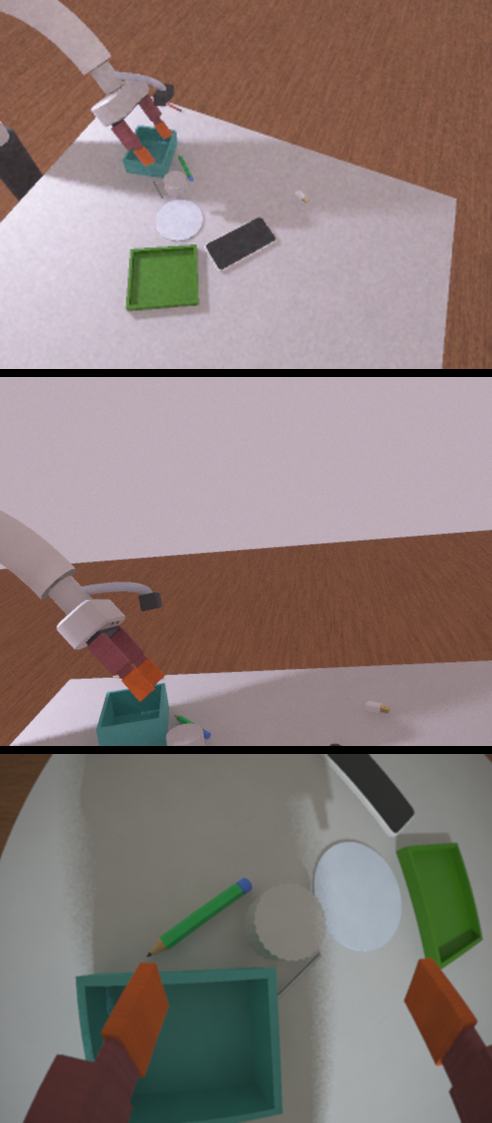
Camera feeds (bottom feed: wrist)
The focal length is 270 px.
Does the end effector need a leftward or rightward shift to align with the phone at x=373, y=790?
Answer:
My answer: right.
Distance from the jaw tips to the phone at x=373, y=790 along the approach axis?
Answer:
20.8cm.
